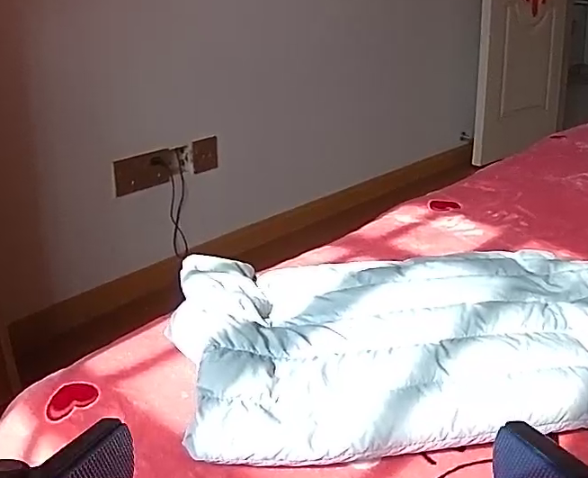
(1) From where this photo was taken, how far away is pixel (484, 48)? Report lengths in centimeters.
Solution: About 247.2 centimeters
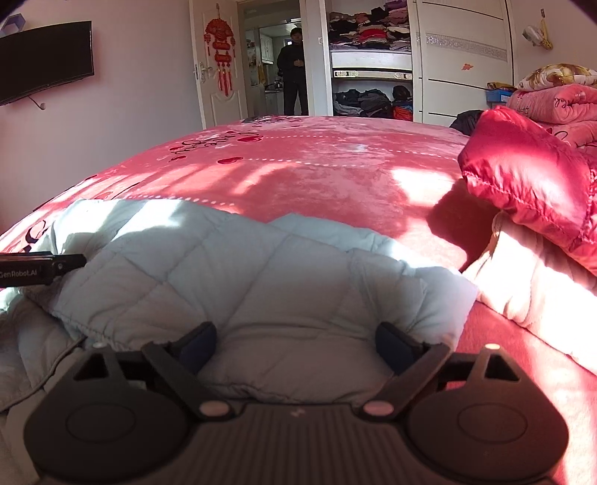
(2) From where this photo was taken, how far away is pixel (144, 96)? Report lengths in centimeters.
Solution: About 151.5 centimeters
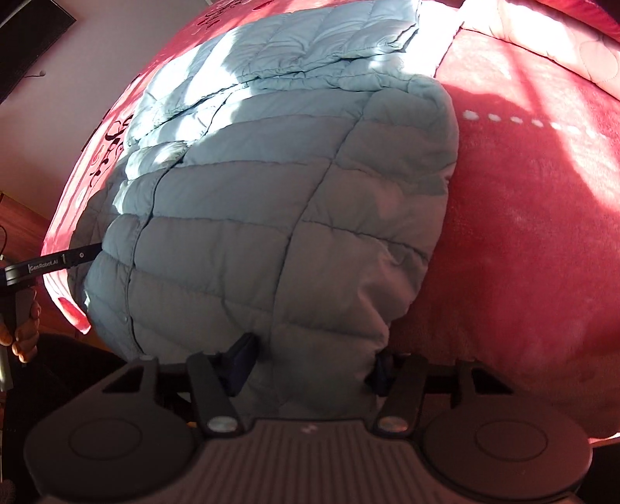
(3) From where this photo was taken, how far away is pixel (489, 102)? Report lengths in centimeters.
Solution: About 15.4 centimeters
